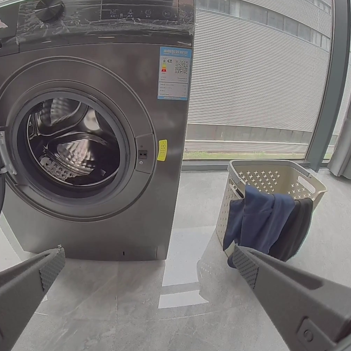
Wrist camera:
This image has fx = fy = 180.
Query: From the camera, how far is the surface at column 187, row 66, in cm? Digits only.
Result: 34.4
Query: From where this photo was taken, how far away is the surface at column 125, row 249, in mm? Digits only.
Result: 614
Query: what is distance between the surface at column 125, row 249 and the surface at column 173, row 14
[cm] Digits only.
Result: 69.7
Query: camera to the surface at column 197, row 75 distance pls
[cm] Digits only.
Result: 108.7
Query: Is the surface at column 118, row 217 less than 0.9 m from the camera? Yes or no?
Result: yes
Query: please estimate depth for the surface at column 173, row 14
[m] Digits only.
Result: 0.274
